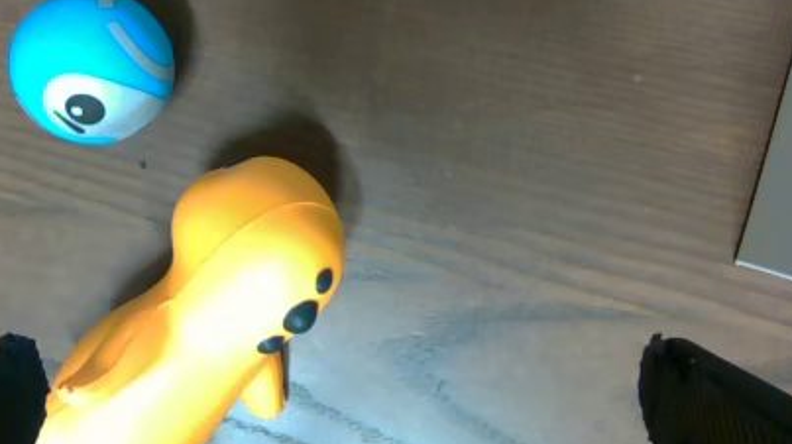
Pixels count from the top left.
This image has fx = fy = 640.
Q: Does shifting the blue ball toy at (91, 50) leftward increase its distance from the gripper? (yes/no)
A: yes
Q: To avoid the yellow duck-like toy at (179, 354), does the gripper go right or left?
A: right
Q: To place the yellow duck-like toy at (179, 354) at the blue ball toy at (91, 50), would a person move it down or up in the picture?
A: up
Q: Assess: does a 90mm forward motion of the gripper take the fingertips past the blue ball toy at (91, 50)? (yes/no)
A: no
